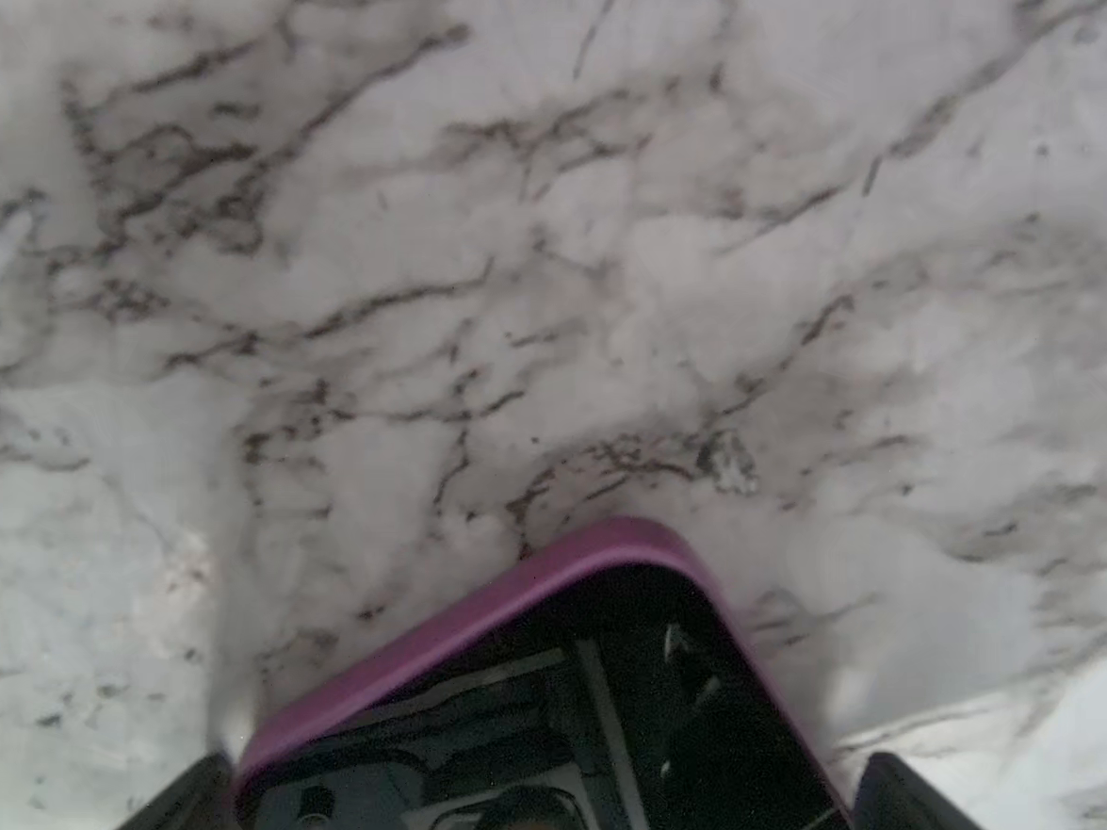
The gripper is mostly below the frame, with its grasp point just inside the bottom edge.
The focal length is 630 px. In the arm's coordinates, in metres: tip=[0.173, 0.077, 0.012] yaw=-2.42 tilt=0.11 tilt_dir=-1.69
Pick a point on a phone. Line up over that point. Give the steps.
Phone: at (553, 702)
Where the gripper would land: (543, 793)
Error right in the picture ≈ 0.002 m
Error up in the picture ≈ 0.020 m
Picture right, in the arm's axes = (cos(yaw), sin(yaw)) = (cos(-2.42), sin(-2.42)) = (-0.751, -0.661)
Picture up, in the arm's axes = (-sin(yaw), cos(yaw)) = (0.661, -0.751)
Move = error right * picture right + error up * picture up = 0.002 * (-0.751, -0.661) + 0.020 * (0.661, -0.751) = (0.012, -0.016) m
Goal = tip + move = (0.173, 0.077) + (0.012, -0.016) = (0.185, 0.061) m
Length of the move = sqrt(0.012^2 + (-0.016)^2) = 0.02000 m
Already lined up (within 0.02 m)? 0.02000 >= 0.02, so no
